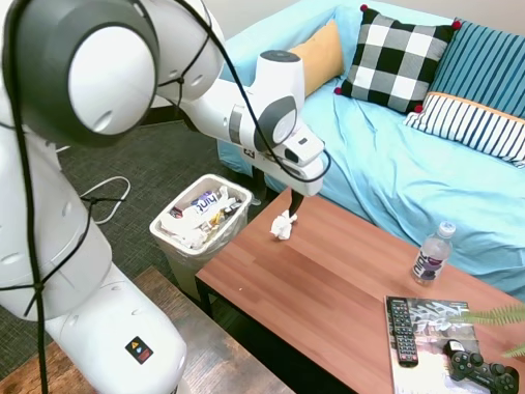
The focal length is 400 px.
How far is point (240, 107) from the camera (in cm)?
62.7
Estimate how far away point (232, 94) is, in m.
0.642
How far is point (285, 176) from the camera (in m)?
0.804
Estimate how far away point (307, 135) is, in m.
0.753
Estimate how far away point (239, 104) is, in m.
0.629
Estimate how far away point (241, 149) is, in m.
0.866
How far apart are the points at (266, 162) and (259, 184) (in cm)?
8.7
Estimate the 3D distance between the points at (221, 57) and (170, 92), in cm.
6.8
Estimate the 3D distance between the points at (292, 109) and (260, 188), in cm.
28.3
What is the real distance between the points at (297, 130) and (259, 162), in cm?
13.5
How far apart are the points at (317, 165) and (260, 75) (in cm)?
20.1
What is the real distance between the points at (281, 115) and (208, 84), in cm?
20.0
